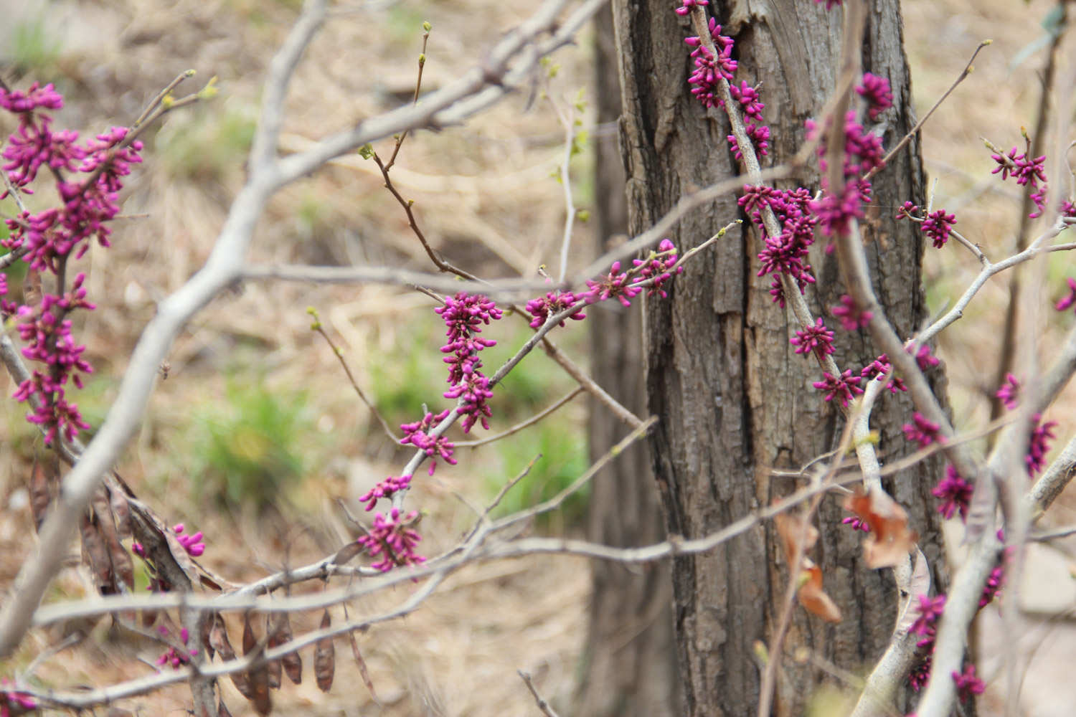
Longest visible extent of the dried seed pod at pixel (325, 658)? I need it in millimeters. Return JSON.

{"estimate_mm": 69}

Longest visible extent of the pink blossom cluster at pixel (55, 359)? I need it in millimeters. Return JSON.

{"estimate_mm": 103}

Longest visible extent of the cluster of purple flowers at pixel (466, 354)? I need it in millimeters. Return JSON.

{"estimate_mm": 117}

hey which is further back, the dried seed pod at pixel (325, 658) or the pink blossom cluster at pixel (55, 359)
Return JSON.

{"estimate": "dried seed pod"}

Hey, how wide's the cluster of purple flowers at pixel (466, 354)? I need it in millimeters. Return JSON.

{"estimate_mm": 46}

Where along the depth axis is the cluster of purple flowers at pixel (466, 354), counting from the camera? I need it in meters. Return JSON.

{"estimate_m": 1.019}

